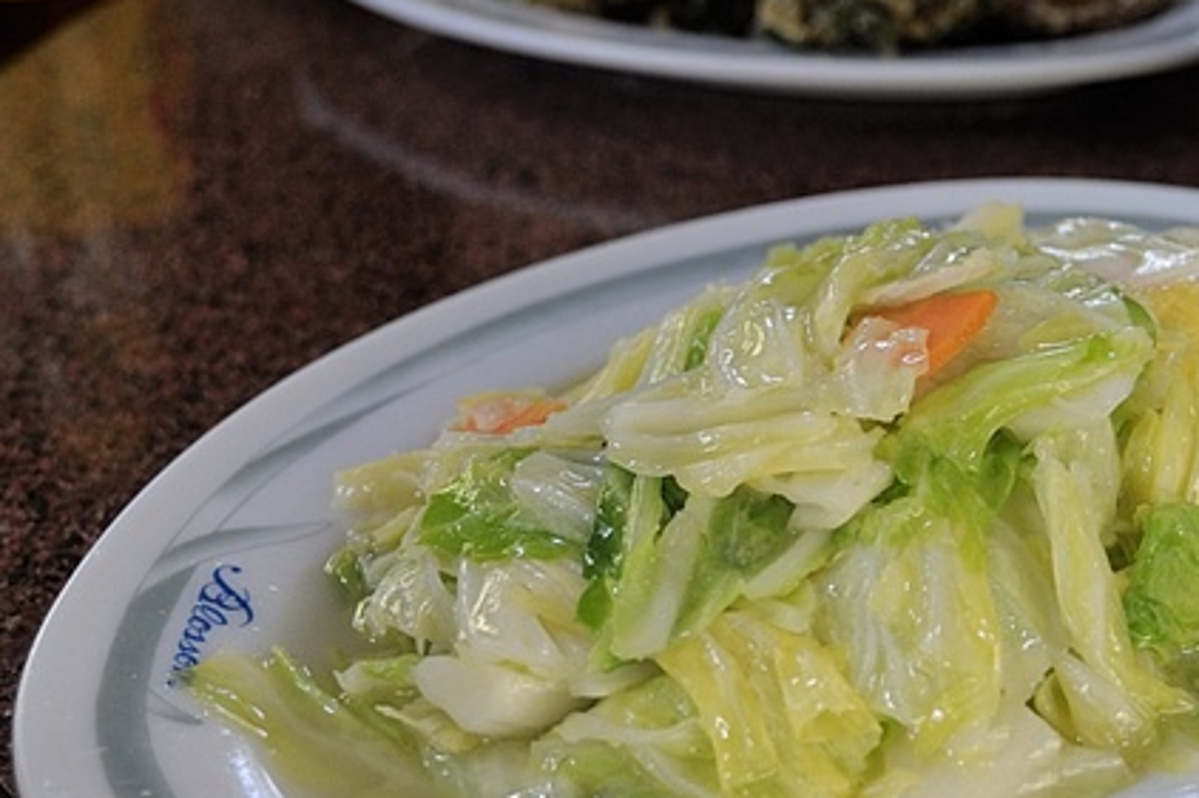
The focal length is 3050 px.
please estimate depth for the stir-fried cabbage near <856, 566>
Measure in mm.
565 millimeters
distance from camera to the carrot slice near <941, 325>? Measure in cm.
59.0 centimeters
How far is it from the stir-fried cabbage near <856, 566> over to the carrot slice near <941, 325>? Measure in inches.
2.2 inches
